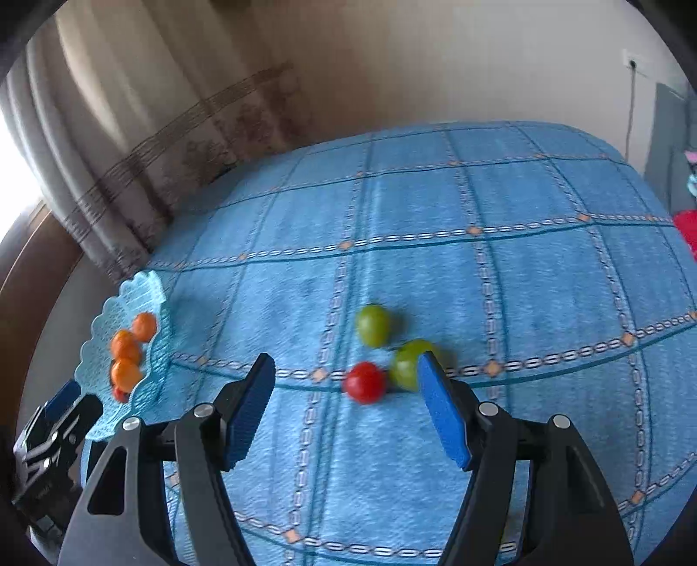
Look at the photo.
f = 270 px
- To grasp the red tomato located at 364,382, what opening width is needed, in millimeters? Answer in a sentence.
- For the red tomato located at 364,382, the width is 28mm.
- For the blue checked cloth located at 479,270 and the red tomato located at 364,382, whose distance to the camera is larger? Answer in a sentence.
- Of the blue checked cloth located at 479,270 and the red tomato located at 364,382, the more remote from the camera is the blue checked cloth.
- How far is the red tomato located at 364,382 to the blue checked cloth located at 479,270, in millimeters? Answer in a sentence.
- In the real scene, the red tomato located at 364,382 and the blue checked cloth located at 479,270 are separated by 130mm, point to point.
